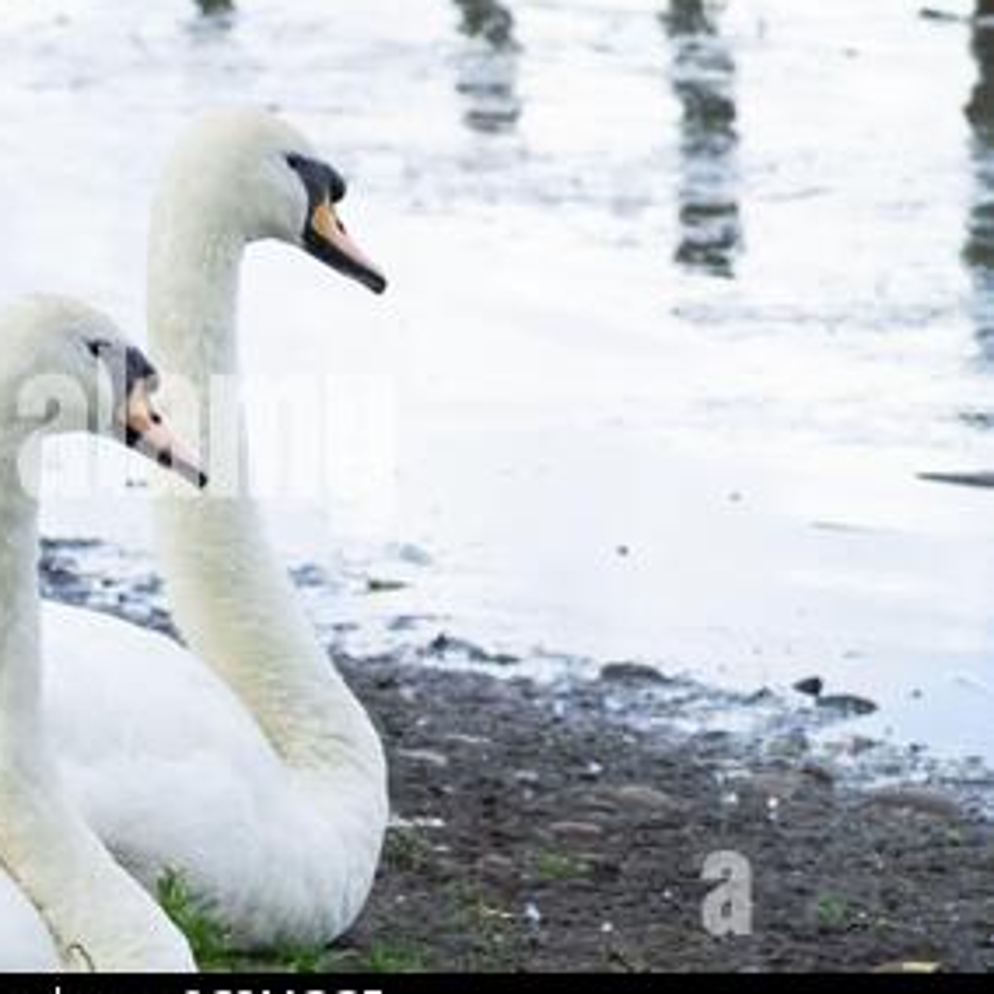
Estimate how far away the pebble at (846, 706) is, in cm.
1798.4
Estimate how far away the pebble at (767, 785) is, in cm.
1690.6
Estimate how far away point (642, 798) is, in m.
16.531
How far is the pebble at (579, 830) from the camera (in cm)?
1601.6
